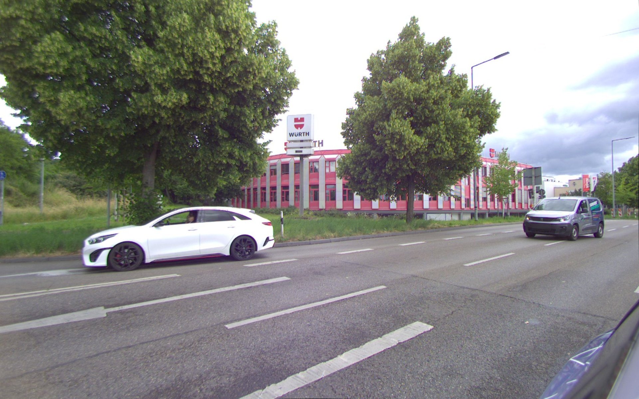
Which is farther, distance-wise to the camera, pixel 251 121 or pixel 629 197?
pixel 629 197

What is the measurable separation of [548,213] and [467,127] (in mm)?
5476

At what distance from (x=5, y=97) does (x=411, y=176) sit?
19207 mm

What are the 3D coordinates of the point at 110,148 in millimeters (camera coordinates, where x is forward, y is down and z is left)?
(10644, -1475, 6600)

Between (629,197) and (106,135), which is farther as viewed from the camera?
(629,197)

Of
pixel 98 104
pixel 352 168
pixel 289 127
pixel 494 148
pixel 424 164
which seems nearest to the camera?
pixel 98 104

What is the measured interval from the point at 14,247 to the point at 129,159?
4107mm

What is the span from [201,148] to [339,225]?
247 inches

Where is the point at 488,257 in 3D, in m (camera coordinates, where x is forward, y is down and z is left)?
(8.64, 1.55, -4.54)

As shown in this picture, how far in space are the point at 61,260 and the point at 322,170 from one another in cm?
3266

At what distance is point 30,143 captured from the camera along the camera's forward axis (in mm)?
10529

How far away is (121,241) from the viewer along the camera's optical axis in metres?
7.27

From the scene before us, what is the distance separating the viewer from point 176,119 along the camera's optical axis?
9.60 m

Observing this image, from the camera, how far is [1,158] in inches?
1010

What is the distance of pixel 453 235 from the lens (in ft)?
48.2

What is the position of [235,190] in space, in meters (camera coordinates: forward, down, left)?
(45.02, -0.71, 10.92)

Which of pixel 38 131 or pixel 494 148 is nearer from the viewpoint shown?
pixel 38 131

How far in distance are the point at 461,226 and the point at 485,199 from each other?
96.2 ft

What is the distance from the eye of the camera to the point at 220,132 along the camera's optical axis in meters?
11.0

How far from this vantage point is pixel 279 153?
44.1 m

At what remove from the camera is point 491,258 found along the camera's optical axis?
8530mm

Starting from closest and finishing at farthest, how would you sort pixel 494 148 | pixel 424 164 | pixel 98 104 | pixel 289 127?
pixel 98 104 < pixel 424 164 < pixel 289 127 < pixel 494 148

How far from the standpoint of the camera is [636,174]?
5569cm
